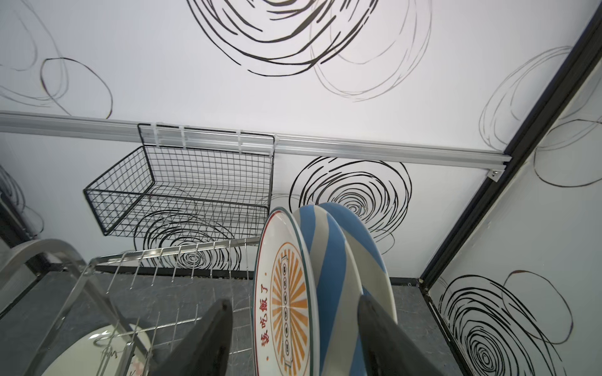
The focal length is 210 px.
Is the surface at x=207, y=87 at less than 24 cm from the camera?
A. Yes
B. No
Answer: B
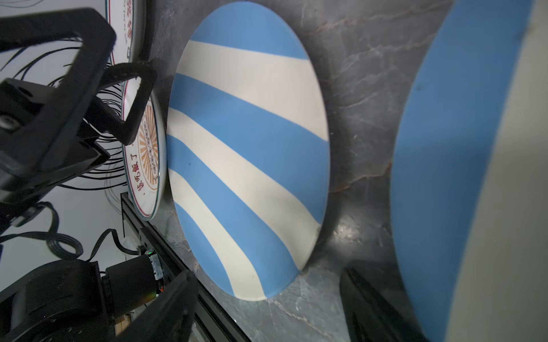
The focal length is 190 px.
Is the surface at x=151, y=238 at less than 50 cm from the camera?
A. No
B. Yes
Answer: B
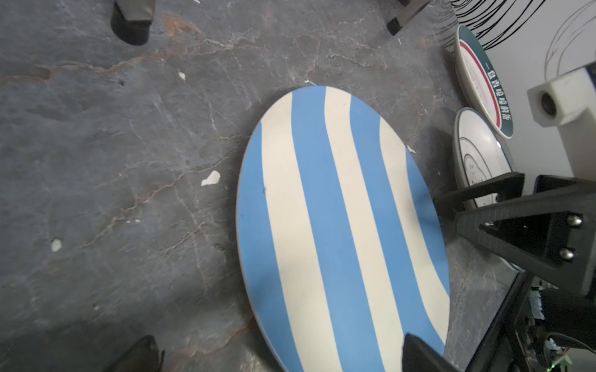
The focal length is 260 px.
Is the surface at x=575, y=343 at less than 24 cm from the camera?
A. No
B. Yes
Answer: A
